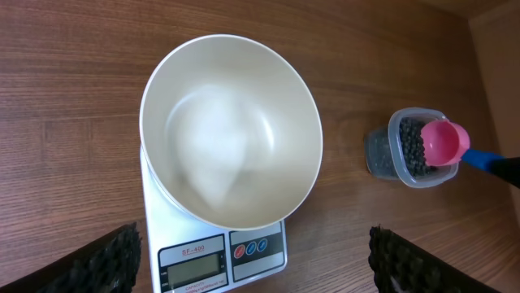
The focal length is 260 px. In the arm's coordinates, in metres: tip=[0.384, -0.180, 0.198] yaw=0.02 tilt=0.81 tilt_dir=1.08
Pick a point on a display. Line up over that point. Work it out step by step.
Display: at (196, 269)
Going straight down, the gripper lands at: (171, 220)
Gap right in the image ≈ 0.029 m
Gap up in the image ≈ -0.049 m
Image right, in the arm's axes = (cos(yaw), sin(yaw)) = (cos(0.02), sin(0.02)) = (1.000, 0.020)
Image up, in the arm's axes = (-sin(yaw), cos(yaw)) = (-0.020, 1.000)
Move = gap right × image right + gap up × image up = 0.029 × (1.000, 0.020) + (-0.049) × (-0.020, 1.000) = (0.030, -0.048) m
Target = tip + move = (0.384, -0.180) + (0.030, -0.048) = (0.414, -0.228) m
Distance to move = √(0.030² + (-0.048)²) = 0.057 m
Lined up before the move (within 0.02 m)? 0.057 ≥ 0.02, so no
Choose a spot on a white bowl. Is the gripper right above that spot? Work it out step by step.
White bowl: at (230, 125)
Going straight down, the gripper lands at: (171, 220)
Gap right in the image ≈ 0.051 m
Gap up in the image ≈ 0.099 m
Image right, in the arm's axes = (cos(yaw), sin(yaw)) = (cos(0.02), sin(0.02)) = (1.000, 0.020)
Image up, in the arm's axes = (-sin(yaw), cos(yaw)) = (-0.020, 1.000)
Move = gap right × image right + gap up × image up = 0.051 × (1.000, 0.020) + 0.099 × (-0.020, 1.000) = (0.049, 0.100) m
Target = tip + move = (0.384, -0.180) + (0.049, 0.100) = (0.433, -0.080) m
Distance to move = √(0.049² + 0.100²) = 0.111 m
Lined up (within 0.02 m)? 0.111 ≥ 0.02, so no
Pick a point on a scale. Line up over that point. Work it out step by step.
Scale: at (208, 259)
Going straight down, the gripper lands at: (171, 220)
Gap right in the image ≈ 0.041 m
Gap up in the image ≈ -0.039 m
Image right, in the arm's axes = (cos(yaw), sin(yaw)) = (cos(0.02), sin(0.02)) = (1.000, 0.020)
Image up, in the arm's axes = (-sin(yaw), cos(yaw)) = (-0.020, 1.000)
Move = gap right × image right + gap up × image up = 0.041 × (1.000, 0.020) + (-0.039) × (-0.020, 1.000) = (0.042, -0.038) m
Target = tip + move = (0.384, -0.180) + (0.042, -0.038) = (0.426, -0.218) m
Distance to move = √(0.042² + (-0.038)²) = 0.057 m
Lined up before the move (within 0.02 m)? 0.057 ≥ 0.02, so no
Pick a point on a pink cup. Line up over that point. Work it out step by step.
Pink cup: at (444, 135)
Going straight down, the gripper lands at: (171, 220)
Gap right in the image ≈ 0.377 m
Gap up in the image ≈ 0.120 m
Image right, in the arm's axes = (cos(yaw), sin(yaw)) = (cos(0.02), sin(0.02)) = (1.000, 0.020)
Image up, in the arm's axes = (-sin(yaw), cos(yaw)) = (-0.020, 1.000)
Move = gap right × image right + gap up × image up = 0.377 × (1.000, 0.020) + 0.120 × (-0.020, 1.000) = (0.375, 0.128) m
Target = tip + move = (0.384, -0.180) + (0.375, 0.128) = (0.759, -0.052) m
Distance to move = √(0.375² + 0.128²) = 0.396 m
Lined up before the move (within 0.02 m)? 0.396 ≥ 0.02, so no
